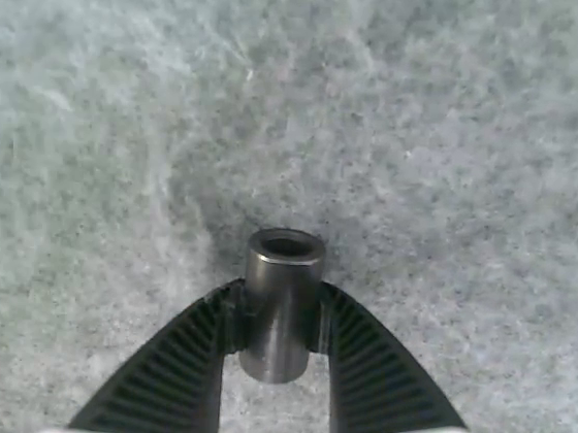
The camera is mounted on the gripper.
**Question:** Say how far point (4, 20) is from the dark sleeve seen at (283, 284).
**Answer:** 3.6 in.

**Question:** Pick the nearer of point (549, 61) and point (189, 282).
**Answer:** Point (549, 61).

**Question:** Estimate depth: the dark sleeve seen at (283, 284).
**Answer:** 4.2 in.

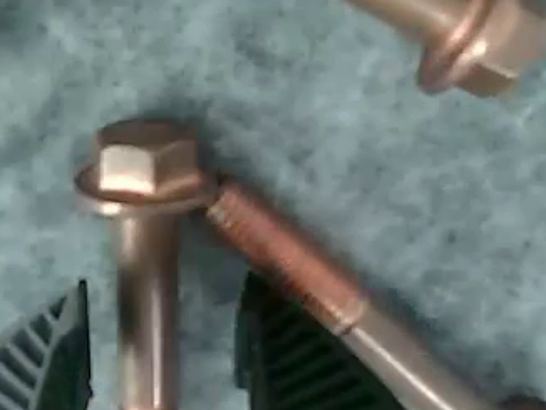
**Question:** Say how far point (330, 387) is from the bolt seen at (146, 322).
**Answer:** 1.2 in.

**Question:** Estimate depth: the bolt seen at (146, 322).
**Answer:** 4.6 in.

